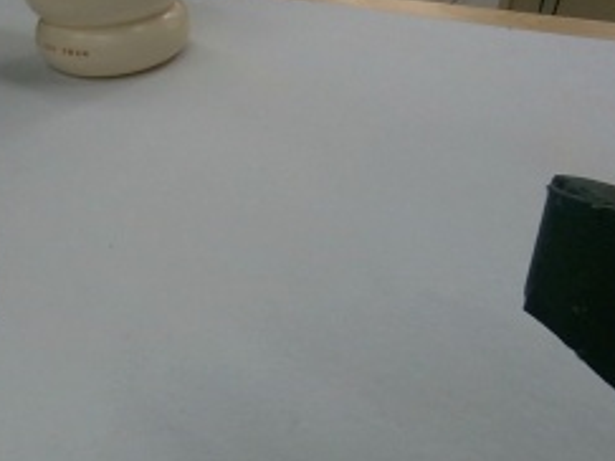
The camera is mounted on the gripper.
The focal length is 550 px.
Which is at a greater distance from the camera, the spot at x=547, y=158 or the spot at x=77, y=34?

the spot at x=77, y=34

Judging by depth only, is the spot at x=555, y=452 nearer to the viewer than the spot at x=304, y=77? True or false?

true

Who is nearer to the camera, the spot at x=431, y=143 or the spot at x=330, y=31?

the spot at x=431, y=143

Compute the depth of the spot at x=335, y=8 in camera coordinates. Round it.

~17 in

